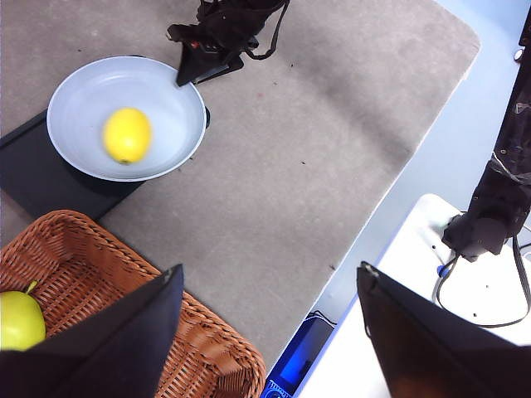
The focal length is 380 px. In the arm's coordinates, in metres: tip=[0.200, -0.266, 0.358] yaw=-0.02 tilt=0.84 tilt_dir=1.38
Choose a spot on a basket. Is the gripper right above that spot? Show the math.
Basket: at (99, 274)
Spot straight below the gripper: (220, 353)
Error right in the picture ≈ -0.145 m
Error up in the picture ≈ 0.087 m
Picture right, in the arm's axes = (cos(yaw), sin(yaw)) = (cos(-0.02), sin(-0.02)) = (1.000, -0.020)
Picture up, in the arm's axes = (-sin(yaw), cos(yaw)) = (0.020, 1.000)
Move = error right × picture right + error up × picture up = -0.145 × (1.000, -0.020) + 0.087 × (0.020, 1.000) = (-0.143, 0.090) m
Goal = tip + move = (0.200, -0.266) + (-0.143, 0.090) = (0.057, -0.176) m
Length of the move = √((-0.143)² + 0.090²) = 0.169 m
Lined up (within 0.02 m)? 0.169 ≥ 0.02, so no
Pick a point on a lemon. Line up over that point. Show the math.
Lemon: at (127, 135)
Spot straight below the gripper: (220, 353)
Error right in the picture ≈ -0.134 m
Error up in the picture ≈ 0.260 m
Picture right, in the arm's axes = (cos(yaw), sin(yaw)) = (cos(-0.02), sin(-0.02)) = (1.000, -0.020)
Picture up, in the arm's axes = (-sin(yaw), cos(yaw)) = (0.020, 1.000)
Move = error right × picture right + error up × picture up = -0.134 × (1.000, -0.020) + 0.260 × (0.020, 1.000) = (-0.129, 0.263) m
Goal = tip + move = (0.200, -0.266) + (-0.129, 0.263) = (0.071, -0.003) m
Length of the move = √((-0.129)² + 0.263²) = 0.293 m
Lined up to begin with (within 0.02 m)? 0.293 ≥ 0.02, so no
